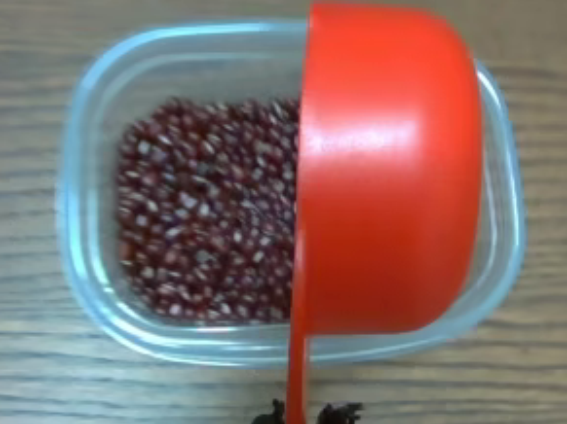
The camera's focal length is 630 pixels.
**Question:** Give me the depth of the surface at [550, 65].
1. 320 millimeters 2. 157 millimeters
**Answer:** 1

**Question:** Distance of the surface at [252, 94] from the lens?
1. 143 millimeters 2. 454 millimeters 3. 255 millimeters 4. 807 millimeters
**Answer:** 3

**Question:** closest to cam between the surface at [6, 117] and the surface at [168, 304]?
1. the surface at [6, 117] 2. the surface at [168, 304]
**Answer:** 2

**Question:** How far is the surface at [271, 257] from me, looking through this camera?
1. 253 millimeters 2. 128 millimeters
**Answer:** 1

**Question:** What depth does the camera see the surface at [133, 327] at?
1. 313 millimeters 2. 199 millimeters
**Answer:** 2

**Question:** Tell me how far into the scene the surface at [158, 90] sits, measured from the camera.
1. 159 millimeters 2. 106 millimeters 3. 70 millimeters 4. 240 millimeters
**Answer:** 4

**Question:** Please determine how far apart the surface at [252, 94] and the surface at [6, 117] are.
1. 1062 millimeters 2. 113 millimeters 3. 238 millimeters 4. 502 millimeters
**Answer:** 2

